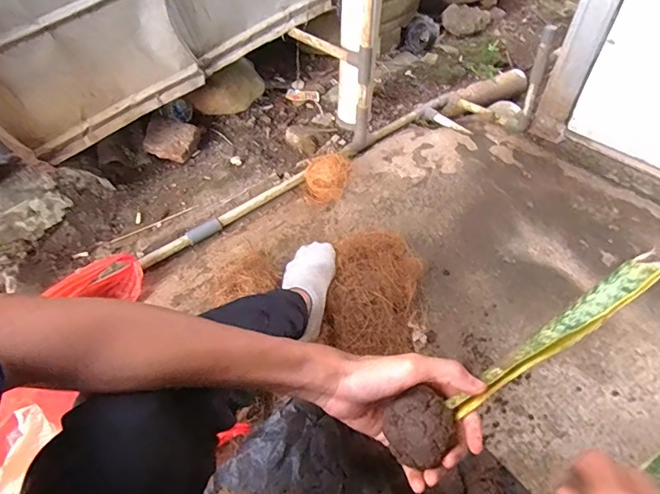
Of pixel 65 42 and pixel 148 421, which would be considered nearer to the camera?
pixel 148 421

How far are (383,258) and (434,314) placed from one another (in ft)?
0.440

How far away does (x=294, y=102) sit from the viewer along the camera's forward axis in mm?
1289

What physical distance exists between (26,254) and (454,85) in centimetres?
123.6

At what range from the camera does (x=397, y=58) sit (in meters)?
1.450

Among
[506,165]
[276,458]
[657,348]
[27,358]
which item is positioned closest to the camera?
[27,358]

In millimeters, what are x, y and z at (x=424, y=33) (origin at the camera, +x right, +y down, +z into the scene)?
(329, -746, 1491)

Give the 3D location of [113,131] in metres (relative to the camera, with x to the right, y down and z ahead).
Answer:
(-0.488, -0.262, 0.971)

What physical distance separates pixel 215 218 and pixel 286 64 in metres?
0.620

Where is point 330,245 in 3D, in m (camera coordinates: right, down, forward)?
(0.001, -0.005, 0.889)

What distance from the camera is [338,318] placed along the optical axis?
748mm

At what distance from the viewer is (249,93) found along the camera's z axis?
115.9 centimetres

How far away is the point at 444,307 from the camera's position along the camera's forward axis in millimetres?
821

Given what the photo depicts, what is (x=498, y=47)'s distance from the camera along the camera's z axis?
146.8cm

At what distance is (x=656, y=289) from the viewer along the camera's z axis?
0.860 meters

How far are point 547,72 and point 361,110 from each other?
0.456 meters

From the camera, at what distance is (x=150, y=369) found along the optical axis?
1.006 ft

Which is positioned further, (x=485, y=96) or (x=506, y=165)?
(x=485, y=96)

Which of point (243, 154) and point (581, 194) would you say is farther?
point (243, 154)

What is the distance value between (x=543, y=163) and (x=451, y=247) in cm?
39.8

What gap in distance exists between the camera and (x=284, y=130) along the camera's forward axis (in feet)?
3.961

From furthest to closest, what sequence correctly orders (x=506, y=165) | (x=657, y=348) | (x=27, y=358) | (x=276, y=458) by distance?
(x=506, y=165) → (x=657, y=348) → (x=276, y=458) → (x=27, y=358)

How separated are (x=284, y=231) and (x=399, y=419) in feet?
2.082
